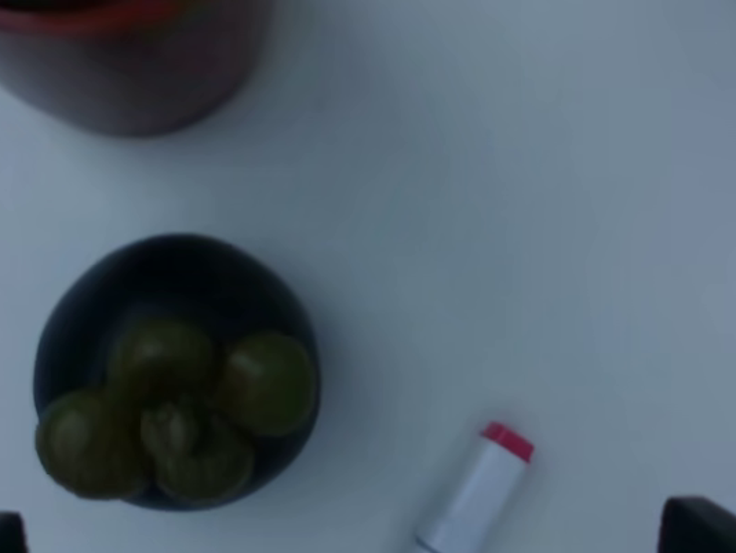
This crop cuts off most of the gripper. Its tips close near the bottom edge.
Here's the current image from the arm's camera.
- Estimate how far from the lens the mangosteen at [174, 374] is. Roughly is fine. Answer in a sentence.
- Along the camera's viewing axis, the mangosteen at [174, 374] is 7 in out.
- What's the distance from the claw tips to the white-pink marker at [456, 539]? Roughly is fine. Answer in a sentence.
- The gap between the jaw tips and the white-pink marker at [456, 539] is about 5 in.
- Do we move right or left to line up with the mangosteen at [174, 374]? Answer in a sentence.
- Relative to my fingers, the mangosteen at [174, 374] is on my left.
